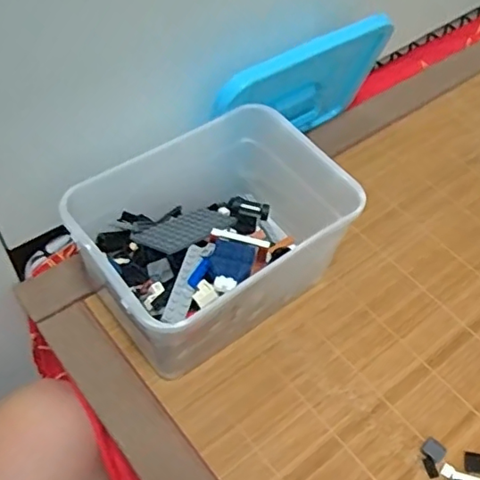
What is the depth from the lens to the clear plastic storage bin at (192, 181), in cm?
49.4
